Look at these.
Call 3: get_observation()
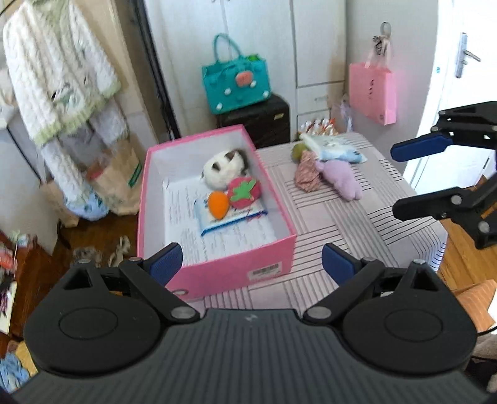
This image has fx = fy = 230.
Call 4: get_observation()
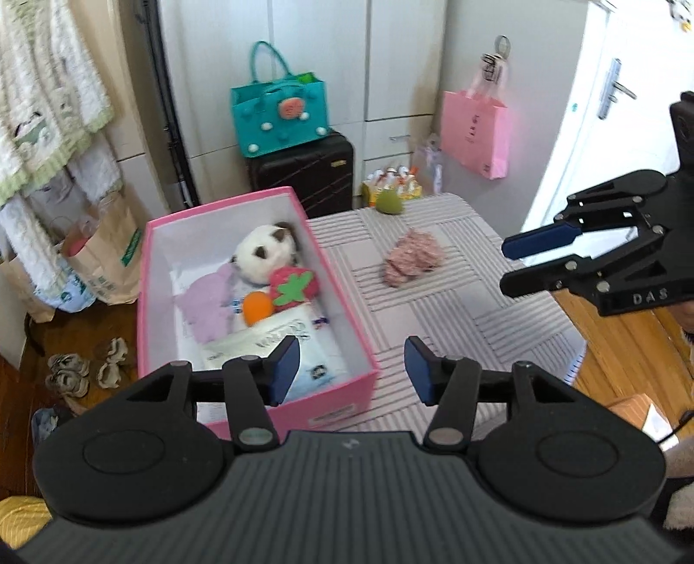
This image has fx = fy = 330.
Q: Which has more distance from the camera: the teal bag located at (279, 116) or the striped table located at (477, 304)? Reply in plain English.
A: The more distant is the teal bag.
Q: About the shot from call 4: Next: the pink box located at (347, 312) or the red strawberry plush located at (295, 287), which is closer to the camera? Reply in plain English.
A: Should be the pink box.
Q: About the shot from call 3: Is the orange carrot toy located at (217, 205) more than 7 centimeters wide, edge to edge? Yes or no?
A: no
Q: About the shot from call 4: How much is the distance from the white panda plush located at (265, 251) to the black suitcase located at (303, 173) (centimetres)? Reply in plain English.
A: Estimated: 67.2 centimeters.
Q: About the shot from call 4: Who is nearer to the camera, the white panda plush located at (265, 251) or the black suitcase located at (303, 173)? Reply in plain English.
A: I'd say the white panda plush.
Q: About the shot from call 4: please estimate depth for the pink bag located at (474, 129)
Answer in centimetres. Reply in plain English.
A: 99.8 centimeters.
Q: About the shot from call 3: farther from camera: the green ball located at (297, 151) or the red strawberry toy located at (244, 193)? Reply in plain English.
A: The farther one is the green ball.
